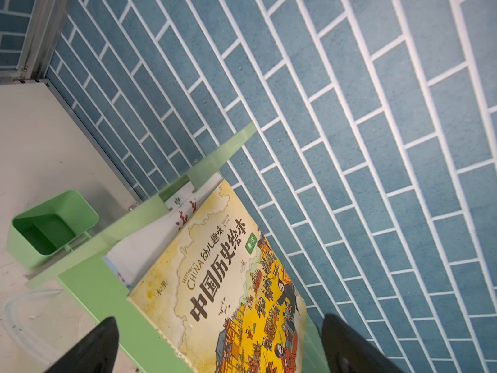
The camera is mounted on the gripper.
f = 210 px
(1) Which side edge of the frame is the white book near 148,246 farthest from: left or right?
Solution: right
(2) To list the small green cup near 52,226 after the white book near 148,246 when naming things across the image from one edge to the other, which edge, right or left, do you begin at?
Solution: right
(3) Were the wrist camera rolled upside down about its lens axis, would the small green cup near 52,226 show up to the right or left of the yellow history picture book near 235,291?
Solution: right
